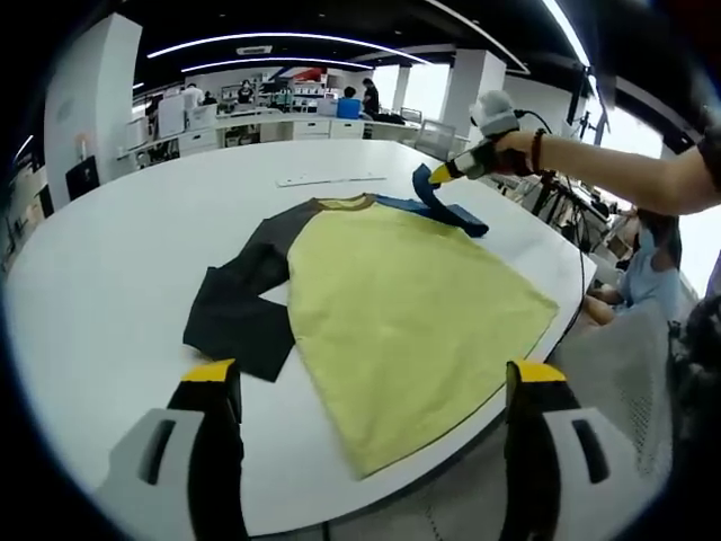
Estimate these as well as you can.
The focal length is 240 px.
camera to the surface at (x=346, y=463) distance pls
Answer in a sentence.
Its depth is about 13.4 cm.

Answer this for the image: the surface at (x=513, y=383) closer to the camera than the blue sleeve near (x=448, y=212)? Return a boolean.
true

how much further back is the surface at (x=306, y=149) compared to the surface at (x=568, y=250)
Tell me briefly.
Just about 31.4 cm.

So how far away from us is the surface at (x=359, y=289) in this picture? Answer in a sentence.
The camera is 28.3 cm from the surface at (x=359, y=289).

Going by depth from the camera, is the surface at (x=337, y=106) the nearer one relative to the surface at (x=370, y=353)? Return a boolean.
false

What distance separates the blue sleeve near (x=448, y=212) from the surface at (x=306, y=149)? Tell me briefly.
~65.6 cm

